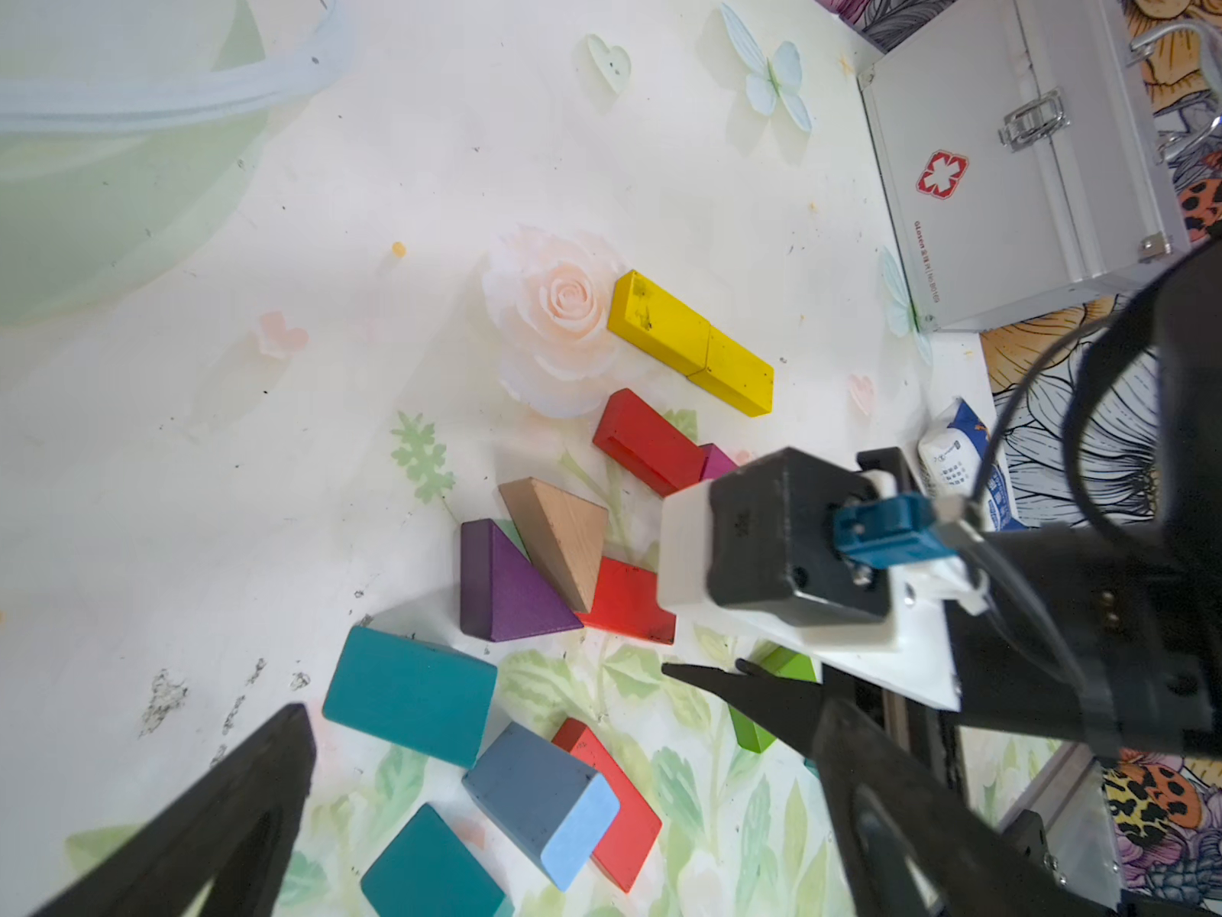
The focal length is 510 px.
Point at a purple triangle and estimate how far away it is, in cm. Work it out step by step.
Location: (513, 606)
Edge pixels: (461, 628), (532, 566)
Span in the image = sqrt((532 - 461)^2 + (628 - 566)^2) = 94 px
Physical span ≈ 3.8 cm
Depth = focal length * physical span / span in the image = 510 * 3.8 / 94 = 20.6 cm
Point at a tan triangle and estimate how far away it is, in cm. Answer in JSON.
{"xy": [559, 523], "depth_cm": 20.8}
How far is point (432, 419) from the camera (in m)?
0.22
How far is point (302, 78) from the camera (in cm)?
21.0
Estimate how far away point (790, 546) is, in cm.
11.5
